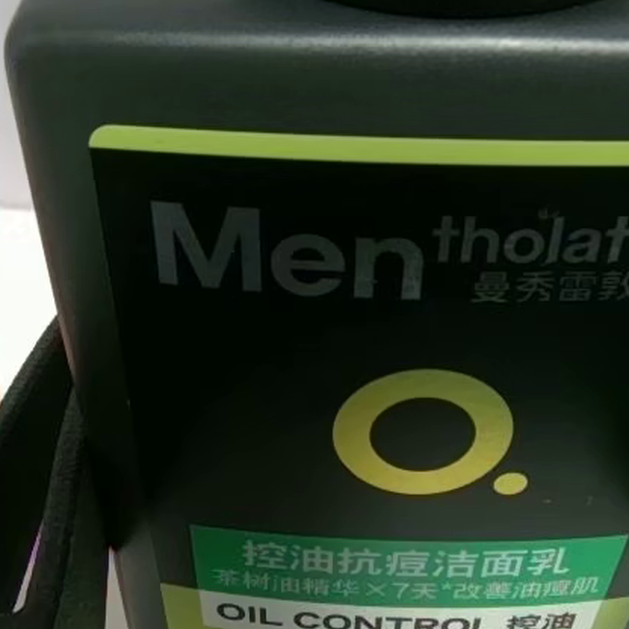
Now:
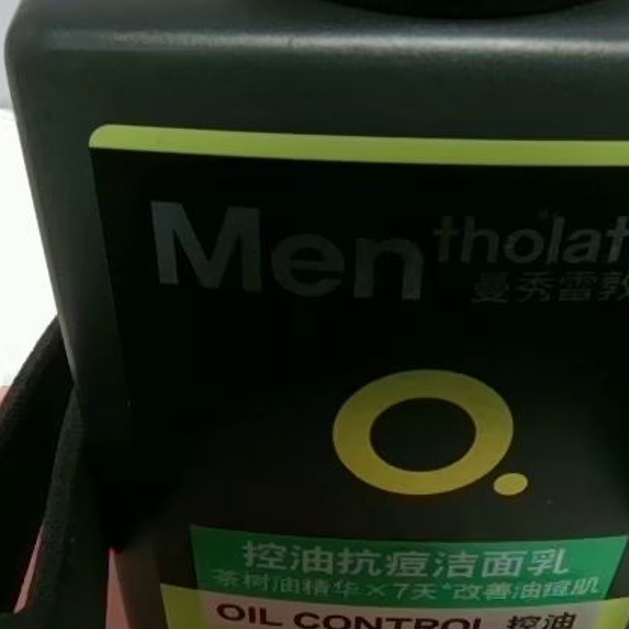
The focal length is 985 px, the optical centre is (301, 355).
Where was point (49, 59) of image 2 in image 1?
on the gripper
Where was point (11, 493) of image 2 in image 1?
on the gripper
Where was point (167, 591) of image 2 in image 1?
on the gripper
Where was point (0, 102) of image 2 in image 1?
out of view
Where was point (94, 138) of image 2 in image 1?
on the gripper
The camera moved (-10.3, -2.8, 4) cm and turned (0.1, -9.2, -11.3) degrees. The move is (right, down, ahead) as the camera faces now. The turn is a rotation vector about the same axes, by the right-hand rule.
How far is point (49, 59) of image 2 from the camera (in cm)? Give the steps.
Match in image 1: it moves with the camera, so can't triangulate
Depth ≈ 6.7 cm
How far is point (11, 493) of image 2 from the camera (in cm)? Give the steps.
Match in image 1: it moves with the camera, so can't triangulate
Depth ≈ 9.6 cm
